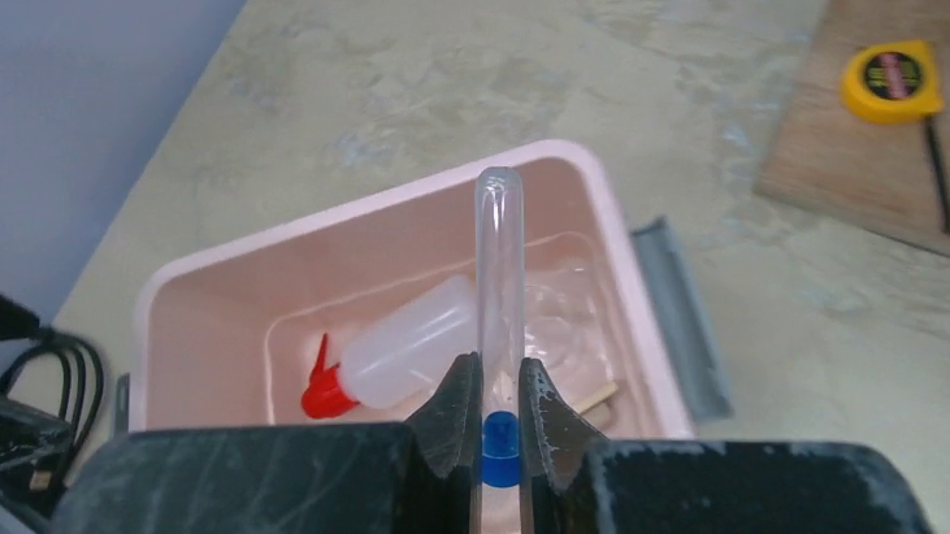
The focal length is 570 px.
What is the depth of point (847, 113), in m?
0.407
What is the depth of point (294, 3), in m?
0.601
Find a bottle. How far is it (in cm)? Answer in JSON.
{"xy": [397, 359], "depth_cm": 38.4}
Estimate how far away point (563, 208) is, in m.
0.354
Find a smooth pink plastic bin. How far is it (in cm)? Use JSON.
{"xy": [239, 307], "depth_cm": 37.7}
